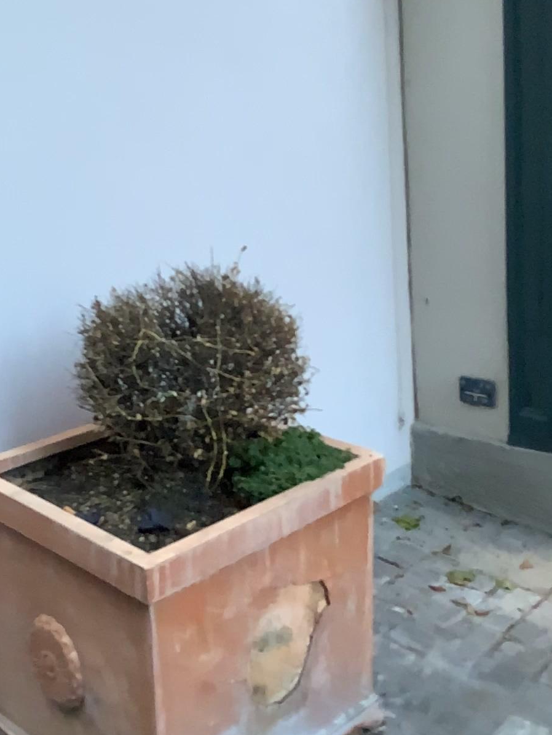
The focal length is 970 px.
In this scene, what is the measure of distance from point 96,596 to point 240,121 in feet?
4.02

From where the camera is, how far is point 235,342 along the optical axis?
5.35ft

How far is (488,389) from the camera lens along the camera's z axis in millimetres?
2724

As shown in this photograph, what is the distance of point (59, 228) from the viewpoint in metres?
1.97

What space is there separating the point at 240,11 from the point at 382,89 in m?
0.56

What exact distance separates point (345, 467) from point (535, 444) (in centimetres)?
109

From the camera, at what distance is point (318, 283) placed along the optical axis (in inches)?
101

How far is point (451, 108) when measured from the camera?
102 inches

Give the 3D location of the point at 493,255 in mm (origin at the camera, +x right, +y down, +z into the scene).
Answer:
(580, -299, 2609)

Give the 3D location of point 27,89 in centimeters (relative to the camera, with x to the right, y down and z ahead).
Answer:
(-48, -54, 187)

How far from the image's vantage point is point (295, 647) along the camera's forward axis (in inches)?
66.4

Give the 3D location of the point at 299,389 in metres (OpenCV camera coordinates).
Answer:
(0.06, 0.05, 2.38)

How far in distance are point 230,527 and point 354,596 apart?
39 cm

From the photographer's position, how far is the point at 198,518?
1.62 m

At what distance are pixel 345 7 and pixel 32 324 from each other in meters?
1.21

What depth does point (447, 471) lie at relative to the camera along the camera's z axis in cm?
287

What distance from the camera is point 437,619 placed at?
2.25m

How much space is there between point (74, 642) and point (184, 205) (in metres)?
1.02
